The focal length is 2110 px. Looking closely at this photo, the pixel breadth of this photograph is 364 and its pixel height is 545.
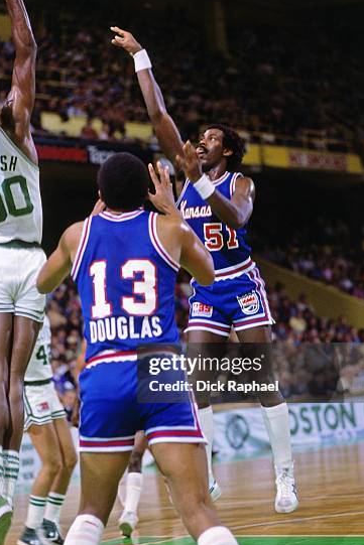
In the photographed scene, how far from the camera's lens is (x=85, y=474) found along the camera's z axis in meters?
9.30

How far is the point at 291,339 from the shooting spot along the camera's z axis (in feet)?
130

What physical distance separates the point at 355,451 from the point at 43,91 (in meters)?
11.0

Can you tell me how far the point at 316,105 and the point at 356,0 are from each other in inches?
191

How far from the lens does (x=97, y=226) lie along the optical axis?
952cm

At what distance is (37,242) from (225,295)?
8.49 ft

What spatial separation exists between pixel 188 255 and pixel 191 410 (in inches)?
29.3

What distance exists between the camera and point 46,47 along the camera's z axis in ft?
129

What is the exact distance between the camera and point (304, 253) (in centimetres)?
4828

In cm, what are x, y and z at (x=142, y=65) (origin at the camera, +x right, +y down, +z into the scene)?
(-26, -139, 1420)

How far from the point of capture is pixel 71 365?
30457 mm

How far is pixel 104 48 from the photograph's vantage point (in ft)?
137

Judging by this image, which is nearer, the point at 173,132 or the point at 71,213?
the point at 173,132

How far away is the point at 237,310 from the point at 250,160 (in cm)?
2713

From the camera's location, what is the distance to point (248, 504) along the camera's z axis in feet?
61.4

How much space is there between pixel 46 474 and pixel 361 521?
2.44 metres

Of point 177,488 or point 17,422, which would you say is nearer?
point 177,488

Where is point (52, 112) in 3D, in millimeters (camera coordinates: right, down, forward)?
(-2196, -2728, 35874)

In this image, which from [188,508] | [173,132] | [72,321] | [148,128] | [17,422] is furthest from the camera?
[148,128]

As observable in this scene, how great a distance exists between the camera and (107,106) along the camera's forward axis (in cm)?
3856

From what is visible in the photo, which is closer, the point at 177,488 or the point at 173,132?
the point at 177,488

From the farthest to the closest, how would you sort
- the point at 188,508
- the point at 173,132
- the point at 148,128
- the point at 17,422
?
the point at 148,128 → the point at 173,132 → the point at 17,422 → the point at 188,508

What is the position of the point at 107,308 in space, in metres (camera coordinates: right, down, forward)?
(-0.33, 0.16, 9.33)
